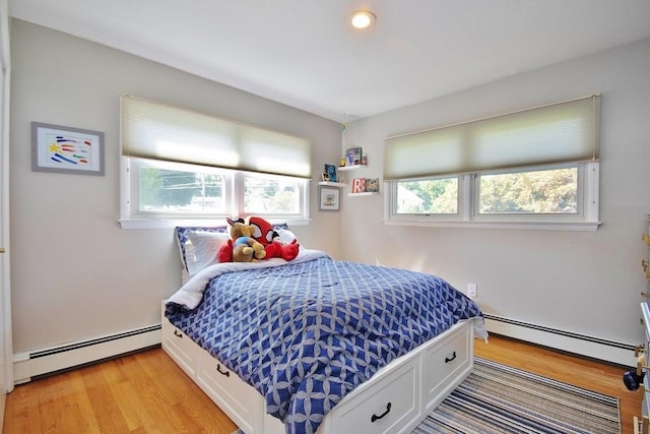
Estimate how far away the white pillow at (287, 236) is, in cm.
288.9
